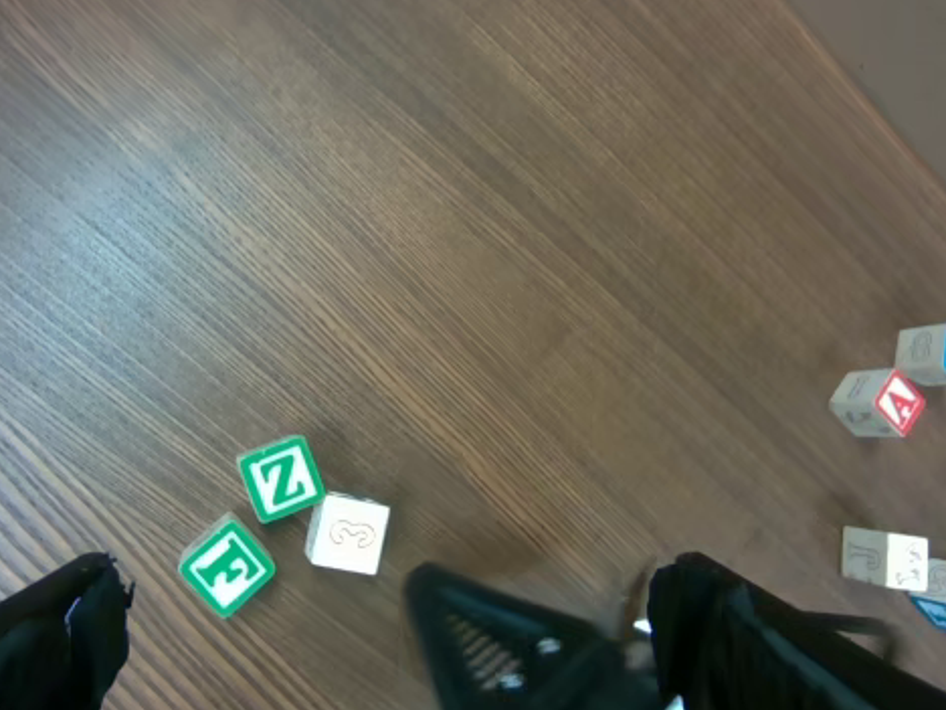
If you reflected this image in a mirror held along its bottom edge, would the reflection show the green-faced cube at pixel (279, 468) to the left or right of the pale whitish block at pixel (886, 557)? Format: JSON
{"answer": "left"}
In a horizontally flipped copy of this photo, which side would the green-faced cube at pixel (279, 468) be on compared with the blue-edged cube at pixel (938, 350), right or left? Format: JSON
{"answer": "right"}
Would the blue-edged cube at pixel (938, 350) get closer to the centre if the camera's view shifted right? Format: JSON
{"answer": "yes"}
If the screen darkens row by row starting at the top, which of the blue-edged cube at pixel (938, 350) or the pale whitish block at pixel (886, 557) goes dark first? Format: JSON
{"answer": "the blue-edged cube"}
